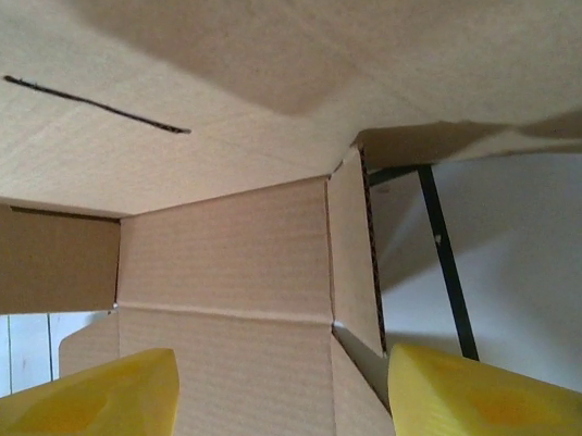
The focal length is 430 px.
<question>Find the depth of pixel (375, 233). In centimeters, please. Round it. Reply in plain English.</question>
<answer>About 13 centimetres from the camera.</answer>
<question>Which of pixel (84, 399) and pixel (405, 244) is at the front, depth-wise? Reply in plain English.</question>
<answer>The nearer one is pixel (84, 399).</answer>
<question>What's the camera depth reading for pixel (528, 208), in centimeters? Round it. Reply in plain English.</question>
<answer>Close to 10 centimetres.</answer>
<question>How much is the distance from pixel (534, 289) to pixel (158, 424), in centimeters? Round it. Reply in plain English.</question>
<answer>Close to 9 centimetres.</answer>
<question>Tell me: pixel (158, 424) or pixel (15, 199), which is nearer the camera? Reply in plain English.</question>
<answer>Pixel (158, 424) is nearer the lens.</answer>
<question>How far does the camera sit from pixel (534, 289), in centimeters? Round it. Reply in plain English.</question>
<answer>Estimated at 10 centimetres.</answer>
